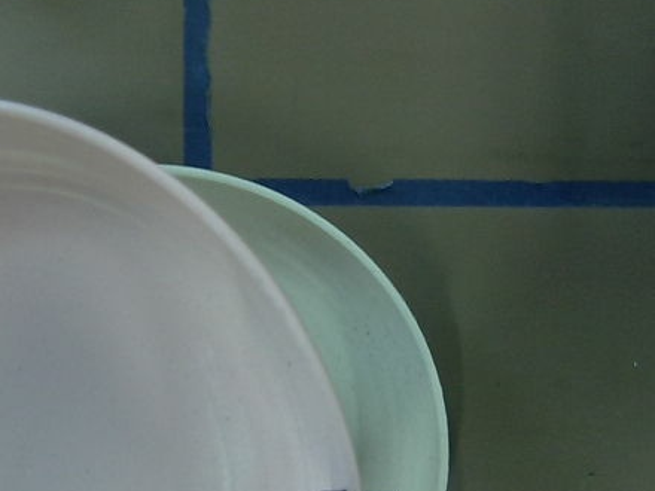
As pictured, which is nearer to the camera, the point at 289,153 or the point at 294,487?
the point at 294,487

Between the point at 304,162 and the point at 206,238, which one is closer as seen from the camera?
the point at 206,238

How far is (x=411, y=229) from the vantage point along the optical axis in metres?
0.257

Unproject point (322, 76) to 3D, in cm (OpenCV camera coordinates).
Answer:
(-0.2, -6.0, 25.2)

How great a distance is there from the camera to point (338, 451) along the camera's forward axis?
0.162m

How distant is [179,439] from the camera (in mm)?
189

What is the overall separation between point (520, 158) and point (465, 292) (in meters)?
0.053

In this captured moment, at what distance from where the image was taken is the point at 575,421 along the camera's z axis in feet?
0.877

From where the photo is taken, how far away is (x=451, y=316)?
260mm

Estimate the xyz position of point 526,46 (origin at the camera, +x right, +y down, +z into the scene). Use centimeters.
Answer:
(7.2, -7.2, 25.9)

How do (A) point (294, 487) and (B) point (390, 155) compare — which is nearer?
(A) point (294, 487)

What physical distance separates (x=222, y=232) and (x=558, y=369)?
0.160m

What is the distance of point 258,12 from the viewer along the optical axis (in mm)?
249

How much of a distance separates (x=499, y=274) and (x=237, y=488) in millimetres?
130

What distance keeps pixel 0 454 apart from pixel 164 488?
0.050 metres

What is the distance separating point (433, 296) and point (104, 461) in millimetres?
130

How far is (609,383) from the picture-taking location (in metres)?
0.268

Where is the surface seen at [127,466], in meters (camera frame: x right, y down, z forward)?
(-0.057, 0.063, 0.193)

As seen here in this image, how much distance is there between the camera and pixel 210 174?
22.1 cm

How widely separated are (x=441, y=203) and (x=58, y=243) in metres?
0.137

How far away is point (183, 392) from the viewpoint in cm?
18.6
